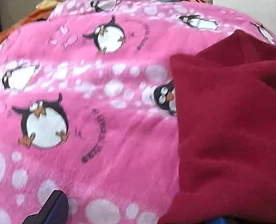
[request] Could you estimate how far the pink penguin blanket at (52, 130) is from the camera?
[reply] ~137mm
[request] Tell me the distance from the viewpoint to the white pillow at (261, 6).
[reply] ~588mm
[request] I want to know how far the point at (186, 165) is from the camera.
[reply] ~118mm
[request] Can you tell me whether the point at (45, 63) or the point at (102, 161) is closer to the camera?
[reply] The point at (102, 161)
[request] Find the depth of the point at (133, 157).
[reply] ~138mm
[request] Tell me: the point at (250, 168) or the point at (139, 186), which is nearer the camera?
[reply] The point at (250, 168)
